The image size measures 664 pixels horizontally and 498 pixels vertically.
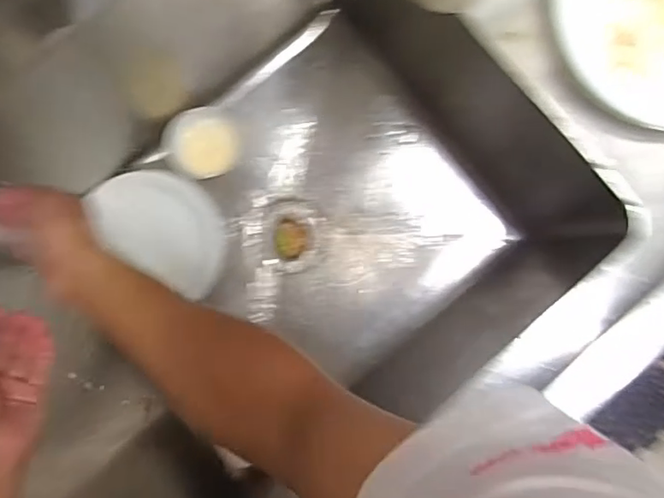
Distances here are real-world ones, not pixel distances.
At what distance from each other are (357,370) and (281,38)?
1.776 feet

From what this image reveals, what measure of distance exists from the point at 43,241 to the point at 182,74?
45.1 centimetres

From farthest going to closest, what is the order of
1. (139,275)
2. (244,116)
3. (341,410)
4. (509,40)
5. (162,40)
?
(244,116), (162,40), (509,40), (139,275), (341,410)

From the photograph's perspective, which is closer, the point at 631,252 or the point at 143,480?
the point at 631,252

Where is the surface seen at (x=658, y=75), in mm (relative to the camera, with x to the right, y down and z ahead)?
(309, -164, 488)

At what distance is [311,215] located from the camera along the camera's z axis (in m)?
0.893

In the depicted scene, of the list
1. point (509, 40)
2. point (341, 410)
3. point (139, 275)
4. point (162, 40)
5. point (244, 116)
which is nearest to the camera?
point (341, 410)

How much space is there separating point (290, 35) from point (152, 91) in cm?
22.9

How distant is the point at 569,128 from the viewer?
0.512 m

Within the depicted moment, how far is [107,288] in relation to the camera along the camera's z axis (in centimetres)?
45.4

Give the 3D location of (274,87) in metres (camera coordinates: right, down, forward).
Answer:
(-0.092, -0.259, 0.866)

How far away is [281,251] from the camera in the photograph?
896mm

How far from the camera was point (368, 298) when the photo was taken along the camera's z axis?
886 millimetres

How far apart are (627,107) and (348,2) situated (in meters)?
0.494

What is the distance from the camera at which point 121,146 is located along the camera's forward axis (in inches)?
33.32

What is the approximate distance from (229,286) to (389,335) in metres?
0.268

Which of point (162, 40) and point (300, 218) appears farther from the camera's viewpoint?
point (300, 218)

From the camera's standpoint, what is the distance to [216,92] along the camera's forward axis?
875mm

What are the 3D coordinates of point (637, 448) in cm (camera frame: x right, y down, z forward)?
(72.6, 47.1, 129.9)

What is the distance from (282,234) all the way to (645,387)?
3.139 feet

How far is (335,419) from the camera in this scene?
13.38 inches

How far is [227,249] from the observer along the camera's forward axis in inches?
35.28

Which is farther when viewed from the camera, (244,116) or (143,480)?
(244,116)
